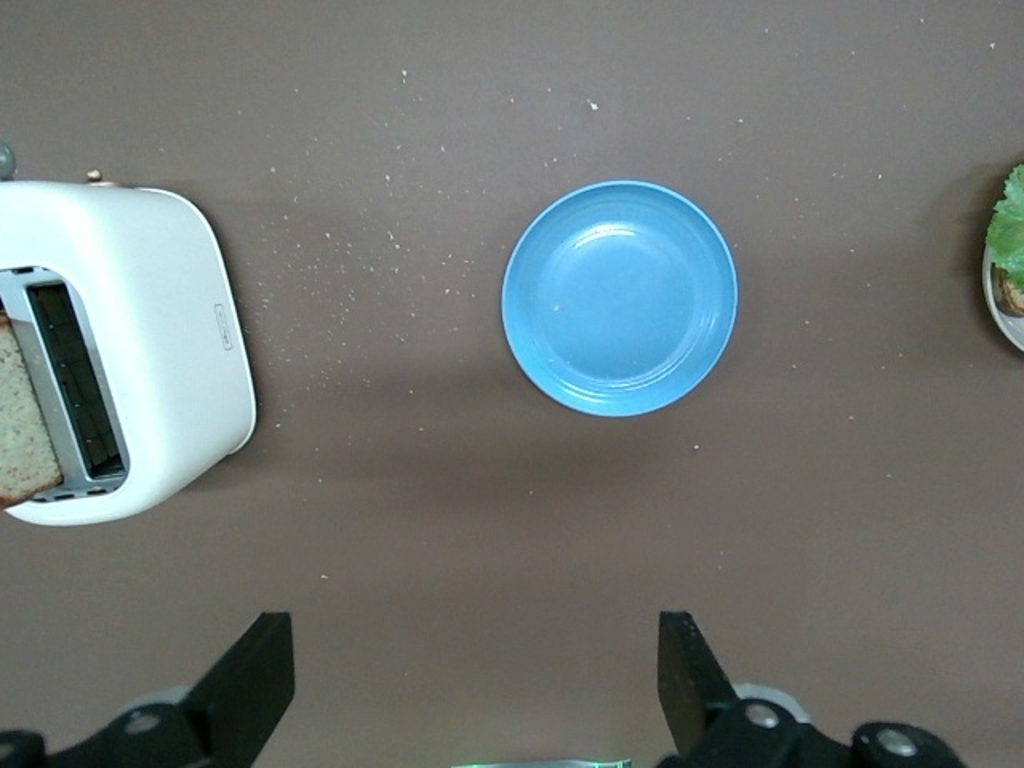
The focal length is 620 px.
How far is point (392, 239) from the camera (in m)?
0.527
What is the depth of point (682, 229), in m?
0.516
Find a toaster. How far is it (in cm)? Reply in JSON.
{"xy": [116, 292], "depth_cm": 38.1}
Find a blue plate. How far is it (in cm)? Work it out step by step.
Pixel: (620, 279)
Endpoints: (620, 181), (620, 415)
Apparent span = 415 − 181 = 234 px
Actual span ≈ 19.6 cm
Depth = focal length × actual span / apparent span = 620 × 19.6 / 234 = 51.9 cm
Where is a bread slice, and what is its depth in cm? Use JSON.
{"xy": [29, 471], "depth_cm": 38.1}
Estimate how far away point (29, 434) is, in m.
0.386
